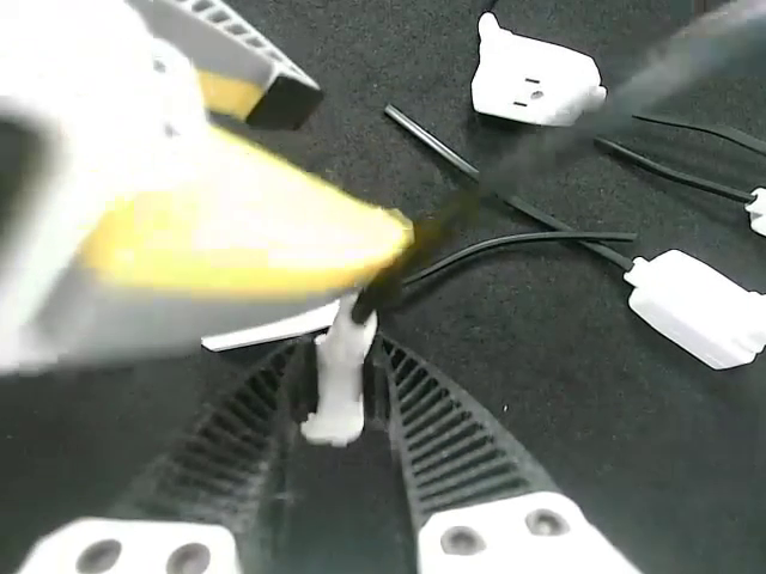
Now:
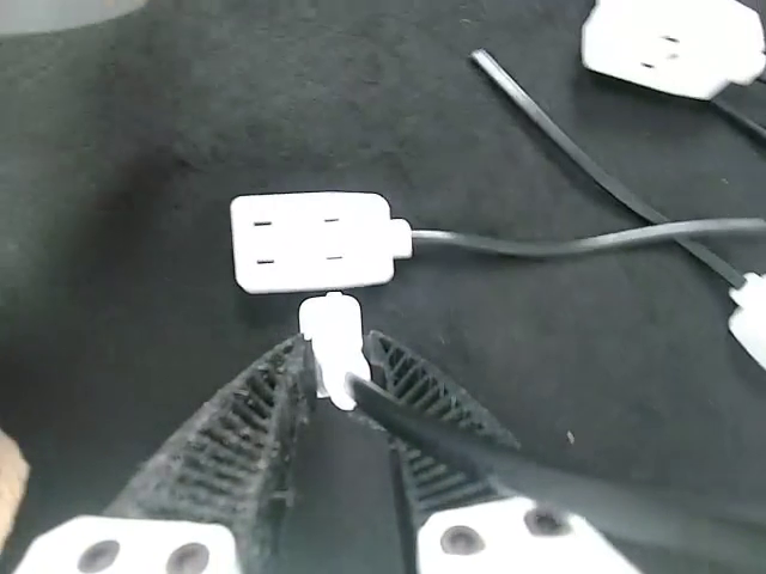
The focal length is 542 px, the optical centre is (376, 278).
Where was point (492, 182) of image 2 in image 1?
[412, 203]
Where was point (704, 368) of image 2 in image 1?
[614, 339]
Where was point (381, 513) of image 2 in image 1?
[348, 497]
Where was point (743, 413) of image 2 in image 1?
[657, 374]
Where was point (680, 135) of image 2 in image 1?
[557, 157]
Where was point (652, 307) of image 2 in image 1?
[561, 292]
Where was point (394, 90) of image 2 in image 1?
[323, 139]
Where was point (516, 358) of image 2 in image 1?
[453, 344]
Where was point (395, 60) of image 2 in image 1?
[322, 117]
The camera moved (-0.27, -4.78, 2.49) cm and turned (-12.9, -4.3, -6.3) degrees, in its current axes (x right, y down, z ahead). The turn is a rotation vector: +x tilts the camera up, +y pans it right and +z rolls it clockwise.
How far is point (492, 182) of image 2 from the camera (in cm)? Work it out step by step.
In image 1: (412, 203)
Lens distortion: small
With the camera's turn undone = (412, 203) rotated by (12.9, 4.3, 6.3) degrees = (472, 78)
Disparity in y = 78 - 182 = -104 px
Pixels from centre = 78 - 278 = -200 px
Depth = (focal length * move down - pixels from centre * move ahead) / disparity = (542 * (-4.78) - (-200) * 2.49) / (-104) = (-2590.76 - (-498)) / (-104) = -2092.76 / (-104) = 20.1 cm
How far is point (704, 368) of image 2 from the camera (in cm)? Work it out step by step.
In image 1: (614, 339)
Lens distortion: small
With the camera's turn undone = (614, 339) rotated by (12.9, 4.3, 6.3) degrees = (661, 246)
Disparity in y = 246 - 368 = -122 px
Pixels from centre = 246 - 278 = -32 px
Depth = (focal length * move down - pixels from centre * move ahead) / disparity = (542 * (-4.78) - (-32) * 2.49) / (-122) = (-2590.76 - (-79.68)) / (-122) = -2511.08 / (-122) = 20.6 cm
